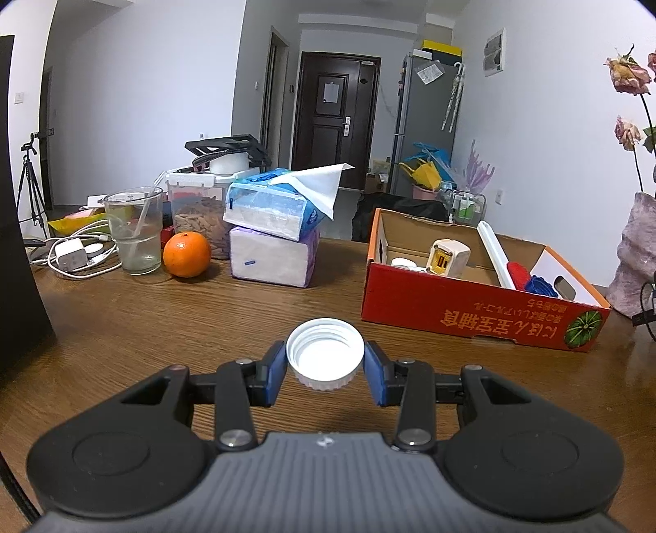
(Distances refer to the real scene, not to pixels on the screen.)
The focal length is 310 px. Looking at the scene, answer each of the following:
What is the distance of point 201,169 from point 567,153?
135.7cm

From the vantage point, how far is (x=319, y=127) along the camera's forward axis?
423.3 centimetres

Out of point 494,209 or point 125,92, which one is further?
point 125,92

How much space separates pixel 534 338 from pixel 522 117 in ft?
5.32

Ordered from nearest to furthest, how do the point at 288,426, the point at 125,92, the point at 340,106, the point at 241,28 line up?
the point at 288,426 → the point at 241,28 → the point at 125,92 → the point at 340,106

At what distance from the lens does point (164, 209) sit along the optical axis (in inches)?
16.60

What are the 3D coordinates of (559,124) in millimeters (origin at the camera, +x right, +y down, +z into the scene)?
(1043, -671, 962)

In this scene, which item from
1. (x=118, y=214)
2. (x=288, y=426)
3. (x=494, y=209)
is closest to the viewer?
(x=288, y=426)

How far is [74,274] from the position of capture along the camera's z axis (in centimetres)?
33.8

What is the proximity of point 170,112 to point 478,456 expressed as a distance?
3.01 meters

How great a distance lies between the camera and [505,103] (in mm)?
1490

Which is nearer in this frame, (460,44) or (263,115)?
(460,44)

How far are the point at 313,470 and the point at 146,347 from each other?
0.26 meters

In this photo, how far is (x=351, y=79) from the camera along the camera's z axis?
3859 mm

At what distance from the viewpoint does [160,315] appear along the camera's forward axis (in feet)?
0.97

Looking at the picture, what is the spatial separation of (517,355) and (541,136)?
1.41 metres

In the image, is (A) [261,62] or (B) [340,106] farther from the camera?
(B) [340,106]

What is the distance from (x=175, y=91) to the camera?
214.4 cm

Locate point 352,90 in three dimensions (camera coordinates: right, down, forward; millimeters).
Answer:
(376, -2685, 3938)

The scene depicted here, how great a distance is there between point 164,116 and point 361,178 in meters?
3.00

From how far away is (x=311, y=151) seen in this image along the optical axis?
4.40 meters

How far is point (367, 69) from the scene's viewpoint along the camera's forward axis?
375.7 cm

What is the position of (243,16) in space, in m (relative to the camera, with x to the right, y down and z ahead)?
(-0.703, -2.167, 1.833)
